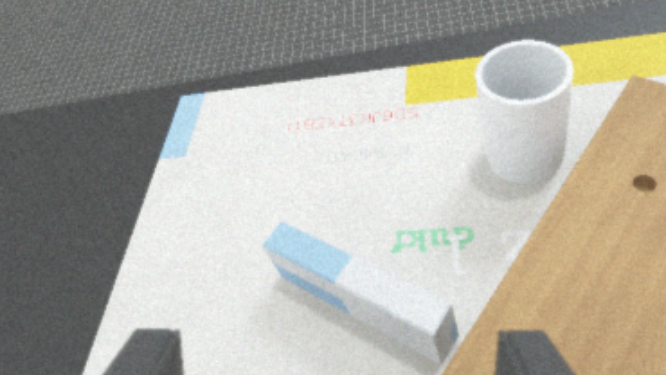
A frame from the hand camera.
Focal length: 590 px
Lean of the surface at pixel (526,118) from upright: 0°
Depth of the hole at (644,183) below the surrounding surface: 0.2 inches
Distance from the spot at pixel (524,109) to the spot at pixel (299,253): 3.6 inches
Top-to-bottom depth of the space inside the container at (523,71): 1.6 inches
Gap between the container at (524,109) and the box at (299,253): 2.5 inches
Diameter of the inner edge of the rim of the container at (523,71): 1.1 inches
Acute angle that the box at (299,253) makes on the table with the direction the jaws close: 35°
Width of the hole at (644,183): 0.3 inches
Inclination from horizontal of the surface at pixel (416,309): 0°
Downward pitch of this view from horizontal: 50°
